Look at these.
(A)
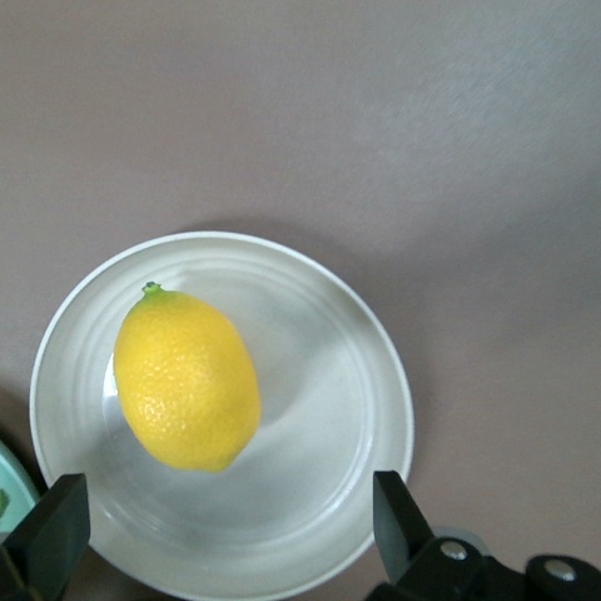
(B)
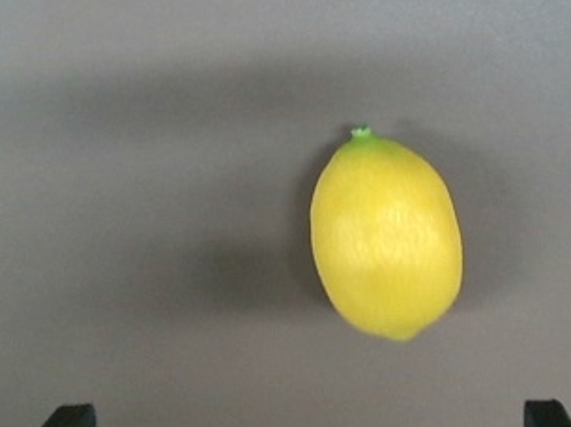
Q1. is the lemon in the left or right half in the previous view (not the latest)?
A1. left

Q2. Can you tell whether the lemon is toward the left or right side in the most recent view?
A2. right

